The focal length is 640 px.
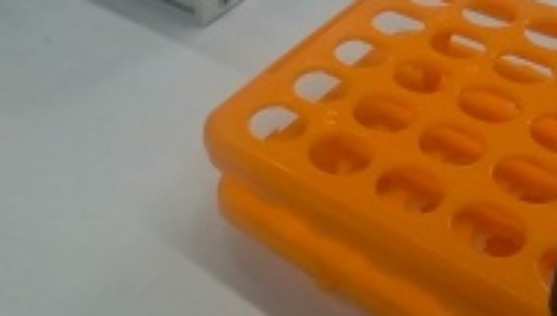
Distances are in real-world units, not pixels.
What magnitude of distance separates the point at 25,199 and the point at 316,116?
0.119 m

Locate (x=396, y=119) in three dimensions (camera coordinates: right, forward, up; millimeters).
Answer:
(34, 197, 11)

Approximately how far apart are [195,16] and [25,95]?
0.092 meters

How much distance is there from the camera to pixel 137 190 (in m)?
0.241

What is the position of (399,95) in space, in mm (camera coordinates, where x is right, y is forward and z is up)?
(36, 202, 18)

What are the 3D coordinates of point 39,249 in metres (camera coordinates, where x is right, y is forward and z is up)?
(-0.085, 0.220, -0.033)

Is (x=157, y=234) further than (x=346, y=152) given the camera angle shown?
Yes

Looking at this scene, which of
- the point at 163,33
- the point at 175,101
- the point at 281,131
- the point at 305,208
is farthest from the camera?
the point at 163,33

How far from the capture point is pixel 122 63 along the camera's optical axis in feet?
0.983

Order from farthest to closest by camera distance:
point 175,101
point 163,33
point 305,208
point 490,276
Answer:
1. point 163,33
2. point 175,101
3. point 305,208
4. point 490,276

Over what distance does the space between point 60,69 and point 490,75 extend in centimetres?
19.0

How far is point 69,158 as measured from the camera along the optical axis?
25.4cm

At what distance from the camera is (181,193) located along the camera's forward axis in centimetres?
24.0

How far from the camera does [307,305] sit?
0.204 m

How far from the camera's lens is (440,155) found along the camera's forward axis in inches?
7.43

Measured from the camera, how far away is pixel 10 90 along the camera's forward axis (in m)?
0.286

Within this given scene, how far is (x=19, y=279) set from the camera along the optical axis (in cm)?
21.1

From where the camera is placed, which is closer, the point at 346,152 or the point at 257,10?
the point at 346,152

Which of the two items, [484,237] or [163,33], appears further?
[163,33]

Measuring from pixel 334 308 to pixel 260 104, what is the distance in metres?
0.068

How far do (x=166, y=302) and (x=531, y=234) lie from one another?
0.111m

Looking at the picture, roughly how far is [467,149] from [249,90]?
0.223 feet

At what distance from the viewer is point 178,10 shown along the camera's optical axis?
1.090 feet
